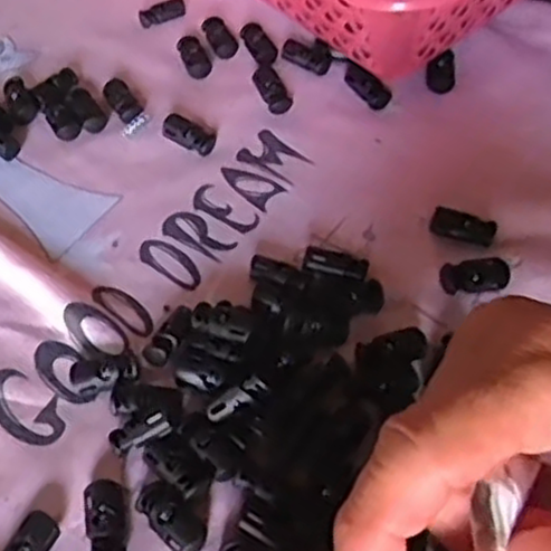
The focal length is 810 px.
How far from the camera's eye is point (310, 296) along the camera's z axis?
1.128 feet

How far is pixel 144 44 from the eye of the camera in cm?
44.7

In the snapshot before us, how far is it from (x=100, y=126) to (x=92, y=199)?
0.05 m

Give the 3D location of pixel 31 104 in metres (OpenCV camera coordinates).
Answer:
(-0.129, -0.090, 0.409)

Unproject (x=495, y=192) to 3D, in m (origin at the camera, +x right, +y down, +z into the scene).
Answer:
(0.100, -0.039, 0.388)

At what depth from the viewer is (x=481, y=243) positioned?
369 mm

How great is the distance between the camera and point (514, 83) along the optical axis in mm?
437

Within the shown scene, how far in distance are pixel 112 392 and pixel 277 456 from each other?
6.9 centimetres

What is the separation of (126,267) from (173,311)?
3.4cm

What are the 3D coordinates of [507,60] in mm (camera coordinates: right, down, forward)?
(122, -115, 444)

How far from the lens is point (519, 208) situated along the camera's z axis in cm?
38.6

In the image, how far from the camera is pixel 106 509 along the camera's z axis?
28.8cm

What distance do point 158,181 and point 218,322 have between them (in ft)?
0.32

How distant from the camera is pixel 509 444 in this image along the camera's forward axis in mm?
199

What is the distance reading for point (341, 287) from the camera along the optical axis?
1.144ft

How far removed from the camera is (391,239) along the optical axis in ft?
1.22
